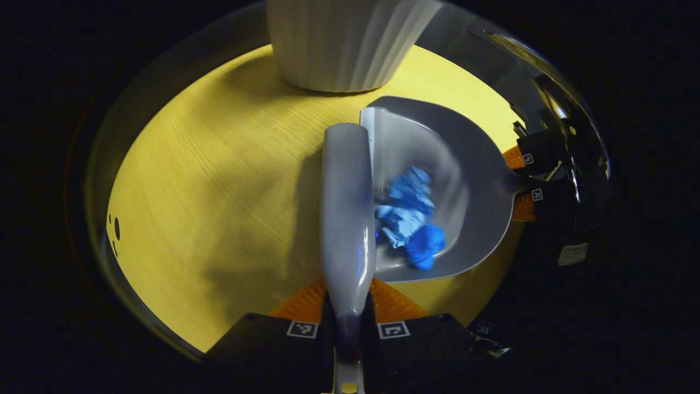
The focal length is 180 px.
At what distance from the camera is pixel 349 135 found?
0.405 feet

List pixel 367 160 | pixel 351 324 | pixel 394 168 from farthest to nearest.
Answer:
pixel 394 168
pixel 367 160
pixel 351 324

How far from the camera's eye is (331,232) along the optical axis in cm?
10.3

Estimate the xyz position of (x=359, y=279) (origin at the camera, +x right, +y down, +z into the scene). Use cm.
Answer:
(0.6, 5.3, 9.2)

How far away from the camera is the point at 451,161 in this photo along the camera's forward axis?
0.566ft

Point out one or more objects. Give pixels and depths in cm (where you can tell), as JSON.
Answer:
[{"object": "broom", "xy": [345, 208], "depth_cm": 10.7}, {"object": "dustpan", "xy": [470, 164]}, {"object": "ribbed white bin", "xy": [344, 44]}]

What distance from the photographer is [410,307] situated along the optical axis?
3.26 inches

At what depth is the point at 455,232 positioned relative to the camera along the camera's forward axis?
0.164 metres

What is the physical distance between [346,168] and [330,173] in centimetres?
1.2

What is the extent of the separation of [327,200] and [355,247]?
37 millimetres

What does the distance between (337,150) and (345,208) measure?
0.049m

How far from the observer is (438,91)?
7.95 inches

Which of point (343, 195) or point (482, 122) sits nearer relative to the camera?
point (343, 195)

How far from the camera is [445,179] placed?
0.559ft

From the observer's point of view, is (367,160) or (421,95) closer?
(367,160)

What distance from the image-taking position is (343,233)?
0.334 ft

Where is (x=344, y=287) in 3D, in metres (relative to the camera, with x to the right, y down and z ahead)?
(-0.003, 0.058, 0.090)

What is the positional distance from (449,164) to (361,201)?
13.3 cm
